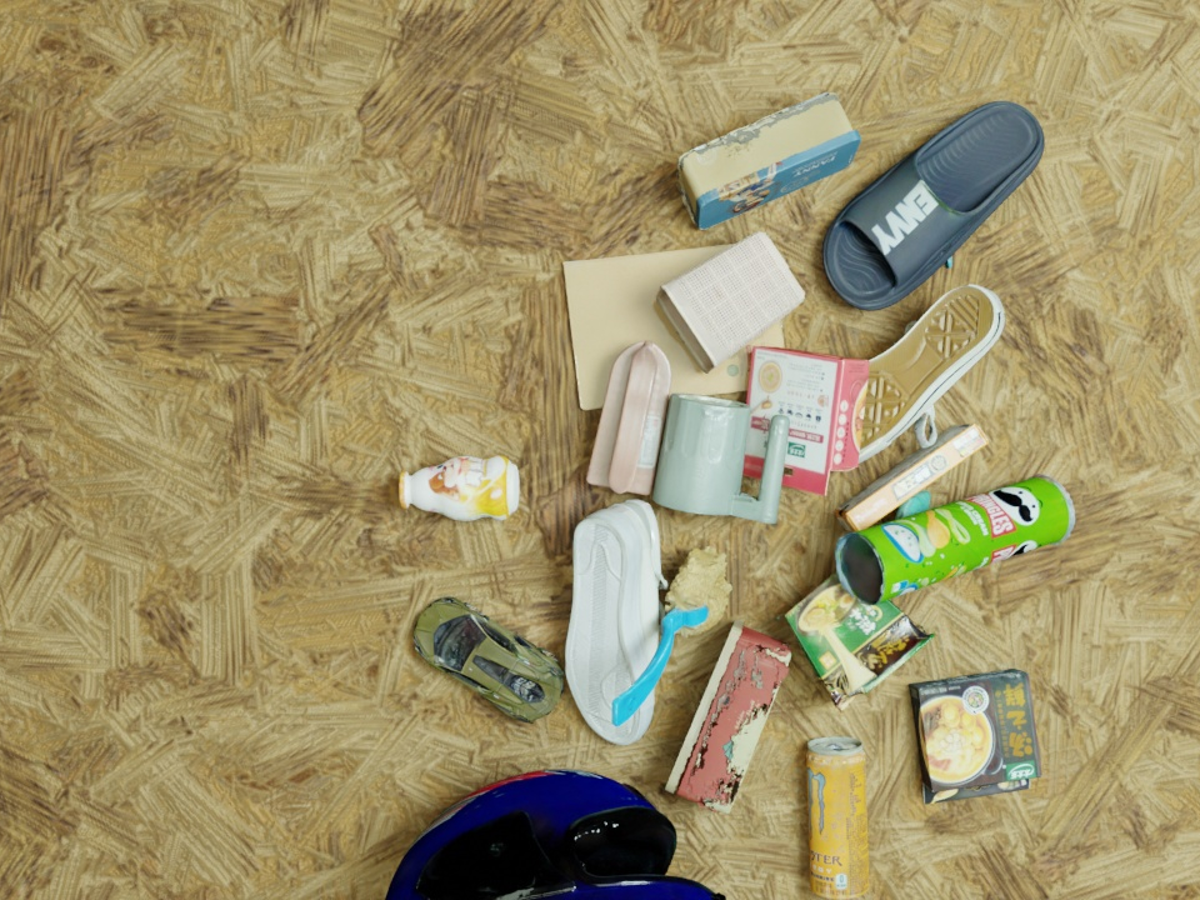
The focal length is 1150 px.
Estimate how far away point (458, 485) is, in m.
1.057
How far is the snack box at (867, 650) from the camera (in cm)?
110.1
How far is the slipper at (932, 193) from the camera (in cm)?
110.3
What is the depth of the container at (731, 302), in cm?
108.6
